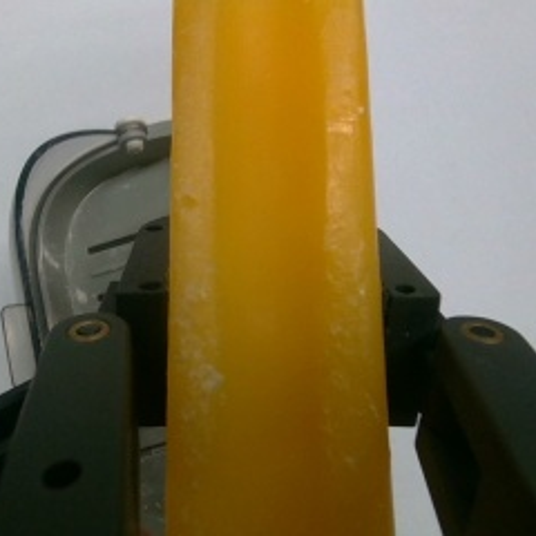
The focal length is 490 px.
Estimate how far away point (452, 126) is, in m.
0.227
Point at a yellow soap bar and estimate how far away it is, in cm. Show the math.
Location: (275, 414)
Endpoints: (170, 268), (376, 268)
Apparent span = 376 - 170 = 206 px
Actual span ≈ 3.2 cm
Depth = focal length × actual span / apparent span = 490 × 3.2 / 206 = 7.6 cm
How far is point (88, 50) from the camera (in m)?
0.213
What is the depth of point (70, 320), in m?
0.080
